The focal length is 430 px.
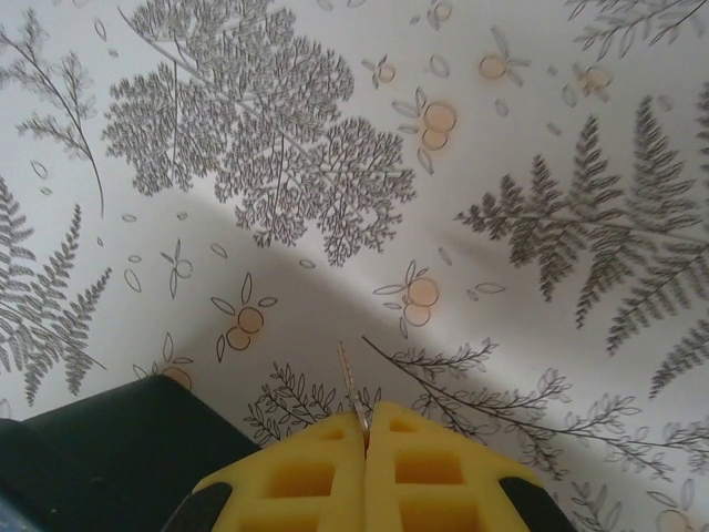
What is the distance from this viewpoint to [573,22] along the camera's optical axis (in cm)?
14.3

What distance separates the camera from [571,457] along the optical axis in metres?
0.137

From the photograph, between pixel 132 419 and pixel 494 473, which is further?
pixel 132 419

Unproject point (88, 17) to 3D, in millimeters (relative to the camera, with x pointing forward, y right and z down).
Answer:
(168, -105, -97)

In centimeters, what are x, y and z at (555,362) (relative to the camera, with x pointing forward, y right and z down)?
(13.9, 6.4, 3.2)

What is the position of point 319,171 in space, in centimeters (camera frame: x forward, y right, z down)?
(15.3, -1.3, -3.3)

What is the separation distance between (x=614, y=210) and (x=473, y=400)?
7.7 cm

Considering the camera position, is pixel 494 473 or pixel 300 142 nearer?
pixel 494 473

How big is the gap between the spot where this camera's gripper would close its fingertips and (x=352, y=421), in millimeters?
12

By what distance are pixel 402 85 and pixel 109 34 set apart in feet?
0.382

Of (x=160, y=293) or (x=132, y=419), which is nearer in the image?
(x=132, y=419)

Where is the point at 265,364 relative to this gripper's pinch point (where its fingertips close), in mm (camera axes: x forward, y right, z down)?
(59, -33, -1)

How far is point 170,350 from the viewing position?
15.7cm

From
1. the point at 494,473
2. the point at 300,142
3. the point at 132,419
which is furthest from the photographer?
the point at 300,142

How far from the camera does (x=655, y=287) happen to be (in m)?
0.136

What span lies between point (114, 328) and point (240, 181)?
2.86 inches

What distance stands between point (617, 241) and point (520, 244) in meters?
0.030

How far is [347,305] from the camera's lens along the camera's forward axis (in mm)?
149

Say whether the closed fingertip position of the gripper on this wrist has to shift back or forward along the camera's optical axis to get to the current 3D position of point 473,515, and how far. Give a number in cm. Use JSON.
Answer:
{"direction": "back", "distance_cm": 3.5}

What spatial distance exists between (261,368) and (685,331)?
0.138 meters

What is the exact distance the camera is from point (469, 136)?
0.146 meters

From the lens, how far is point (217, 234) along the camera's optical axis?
0.157 metres

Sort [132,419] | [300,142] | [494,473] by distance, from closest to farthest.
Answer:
[494,473]
[132,419]
[300,142]

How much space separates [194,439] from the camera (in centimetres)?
13.5

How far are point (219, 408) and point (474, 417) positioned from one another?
88 millimetres

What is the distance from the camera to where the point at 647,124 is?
5.45 inches

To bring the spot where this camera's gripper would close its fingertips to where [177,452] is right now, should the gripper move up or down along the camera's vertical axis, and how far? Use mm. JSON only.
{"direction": "down", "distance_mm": 20}
